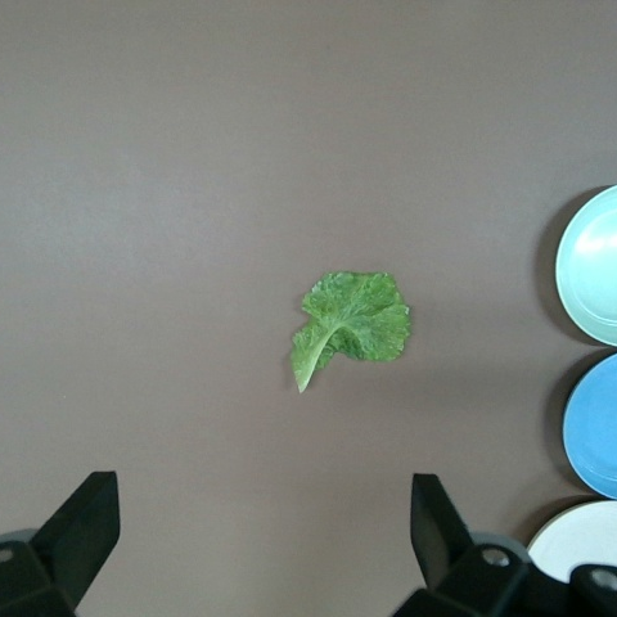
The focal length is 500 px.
What's the straight-line gap from fingertip to the lettuce at column 350, row 324 (cm)? Tell me briefly.
Something like 44.6 cm.
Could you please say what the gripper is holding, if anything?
Nothing at the moment.
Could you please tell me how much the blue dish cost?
I'm sorry, but the photo doesn't show what it cost.
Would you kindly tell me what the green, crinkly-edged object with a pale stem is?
It is a leaf that looks like lettuce.
